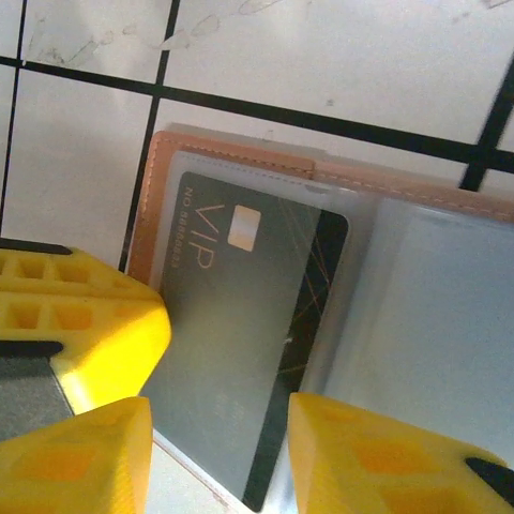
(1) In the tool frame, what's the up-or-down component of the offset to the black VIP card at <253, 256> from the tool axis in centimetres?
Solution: up 2.3 centimeters
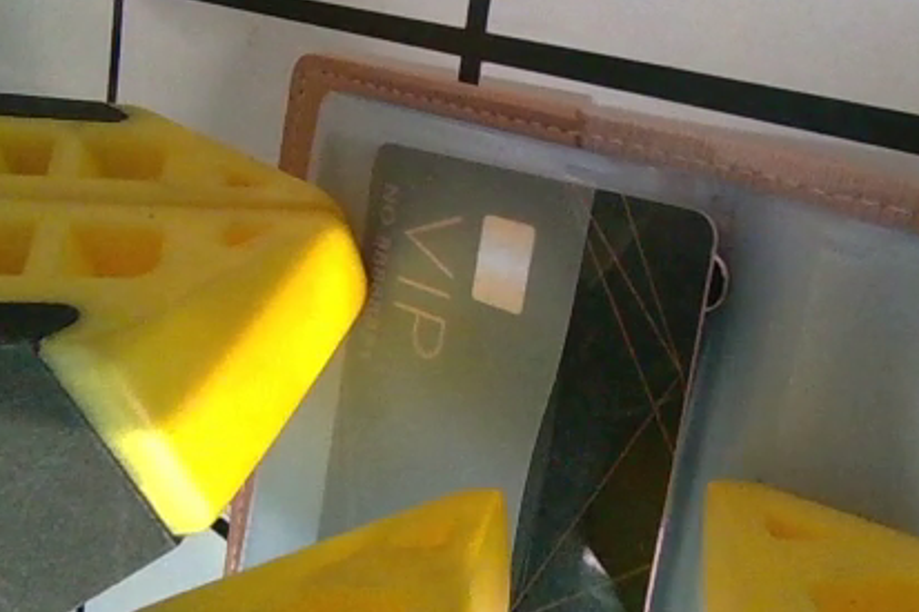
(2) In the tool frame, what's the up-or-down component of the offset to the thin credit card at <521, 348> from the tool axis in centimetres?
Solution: up 0.8 centimeters
